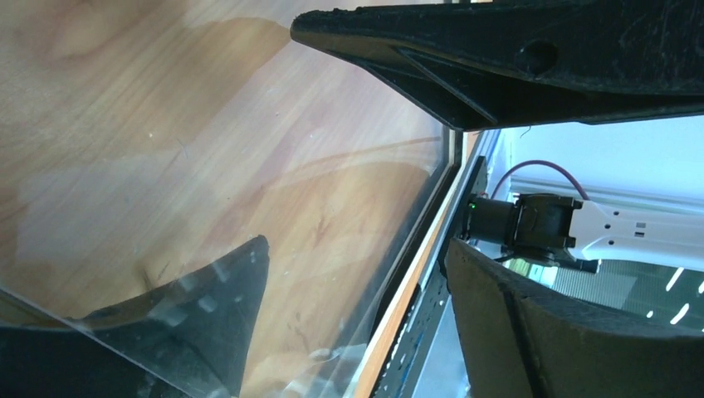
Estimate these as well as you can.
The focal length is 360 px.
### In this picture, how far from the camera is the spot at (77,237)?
Approx. 11.9cm.

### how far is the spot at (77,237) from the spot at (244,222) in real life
Approx. 7.1cm.

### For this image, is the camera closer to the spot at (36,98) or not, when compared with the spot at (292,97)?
Yes.

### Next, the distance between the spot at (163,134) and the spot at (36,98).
Approx. 3.9cm.

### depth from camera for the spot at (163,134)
Approx. 13.7cm.

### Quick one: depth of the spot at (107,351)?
Approx. 5.3cm.

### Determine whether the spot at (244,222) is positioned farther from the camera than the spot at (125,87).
Yes.

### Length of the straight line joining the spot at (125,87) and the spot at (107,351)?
Approx. 10.4cm.

